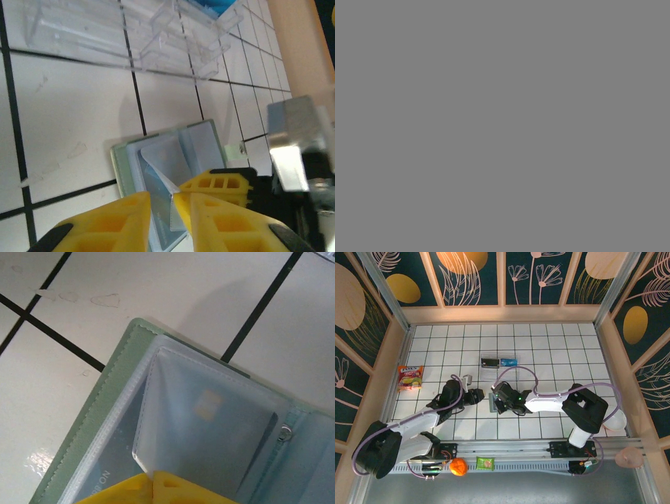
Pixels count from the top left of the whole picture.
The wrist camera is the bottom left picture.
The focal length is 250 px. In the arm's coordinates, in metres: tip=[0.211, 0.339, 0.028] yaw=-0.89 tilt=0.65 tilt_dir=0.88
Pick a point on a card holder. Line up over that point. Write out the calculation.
Card holder: pixel (102, 425)
Where the gripper would land: (157, 479)
Gap right in the picture ≈ -0.024 m
Gap up in the picture ≈ 0.025 m
Picture right, in the arm's axes = (cos(yaw), sin(yaw)) = (cos(-0.89), sin(-0.89)) = (0.629, -0.777)
Picture up, in the arm's axes = (-sin(yaw), cos(yaw)) = (0.777, 0.629)
Move = gap right × picture right + gap up × picture up = -0.024 × (0.629, -0.777) + 0.025 × (0.777, 0.629) = (0.004, 0.034) m
Target = tip + move = (0.211, 0.339) + (0.004, 0.034) = (0.215, 0.373) m
Distance to move = √(0.004² + 0.034²) = 0.034 m
Lined up before the move (within 0.02 m)? 0.034 ≥ 0.02, so no
